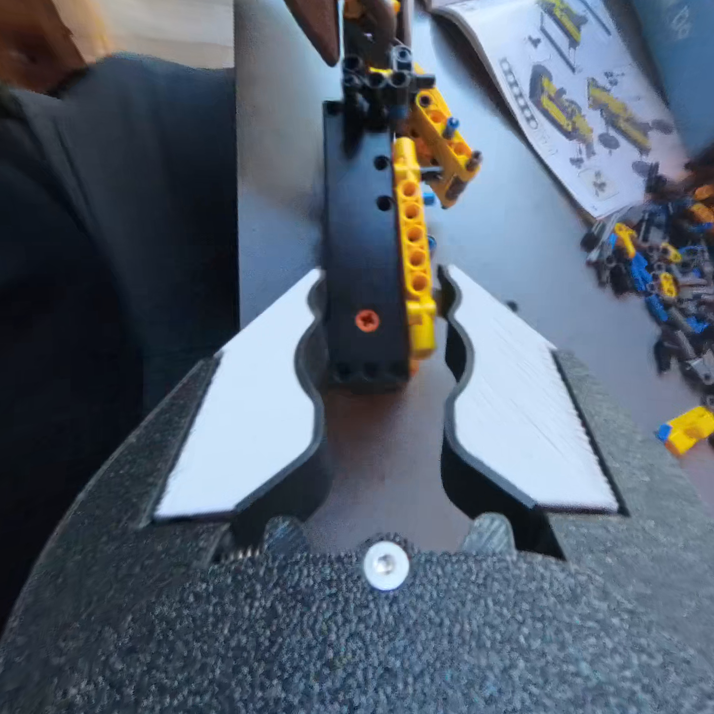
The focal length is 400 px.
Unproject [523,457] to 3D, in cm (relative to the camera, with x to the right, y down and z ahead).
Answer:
(3.0, 1.7, 7.1)

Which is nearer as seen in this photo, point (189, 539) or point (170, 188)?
point (189, 539)

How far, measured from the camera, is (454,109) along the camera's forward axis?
22.3 cm

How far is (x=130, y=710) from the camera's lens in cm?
4.7

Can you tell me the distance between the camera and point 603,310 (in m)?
0.207

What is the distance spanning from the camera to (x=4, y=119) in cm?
29.2

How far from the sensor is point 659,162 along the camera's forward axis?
0.773 ft

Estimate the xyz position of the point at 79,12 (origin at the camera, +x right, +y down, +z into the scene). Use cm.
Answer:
(-55.8, -70.1, 77.4)

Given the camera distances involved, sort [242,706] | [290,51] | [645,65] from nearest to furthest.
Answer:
[242,706] < [290,51] < [645,65]

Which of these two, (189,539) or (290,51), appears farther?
(290,51)

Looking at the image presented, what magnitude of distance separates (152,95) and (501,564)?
1.243 ft

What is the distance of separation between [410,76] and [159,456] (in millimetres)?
148

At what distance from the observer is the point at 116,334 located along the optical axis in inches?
9.35

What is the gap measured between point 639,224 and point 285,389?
24.6 cm

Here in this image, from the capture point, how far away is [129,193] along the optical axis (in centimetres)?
27.4

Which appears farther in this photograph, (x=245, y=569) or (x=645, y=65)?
(x=645, y=65)

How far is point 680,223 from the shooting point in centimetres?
22.2

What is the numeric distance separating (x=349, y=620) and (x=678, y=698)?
3.5 centimetres

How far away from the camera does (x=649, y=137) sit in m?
0.240

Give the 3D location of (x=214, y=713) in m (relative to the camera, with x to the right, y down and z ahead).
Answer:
(-0.014, 0.035, 0.046)

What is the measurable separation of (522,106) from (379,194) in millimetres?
169

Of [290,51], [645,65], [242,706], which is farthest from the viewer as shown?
[645,65]

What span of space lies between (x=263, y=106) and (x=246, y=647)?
0.760ft
